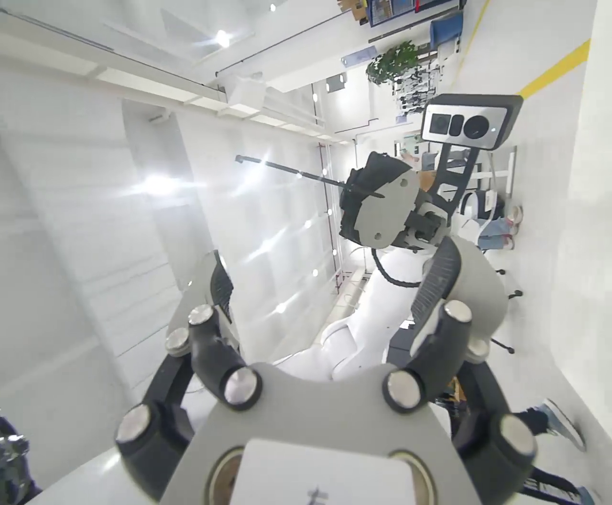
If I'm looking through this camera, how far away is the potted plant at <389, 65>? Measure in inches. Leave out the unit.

181.7

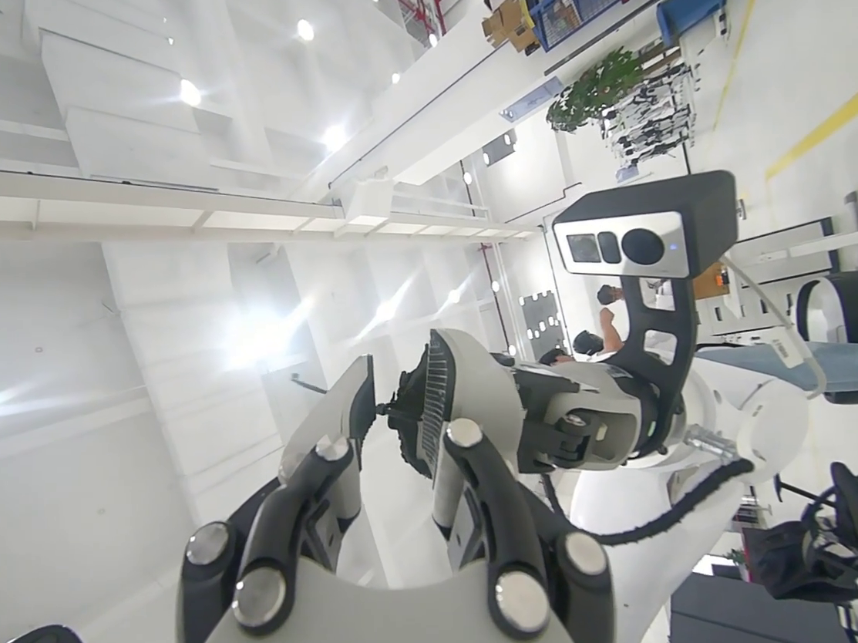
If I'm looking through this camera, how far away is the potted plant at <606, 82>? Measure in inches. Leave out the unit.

167.4

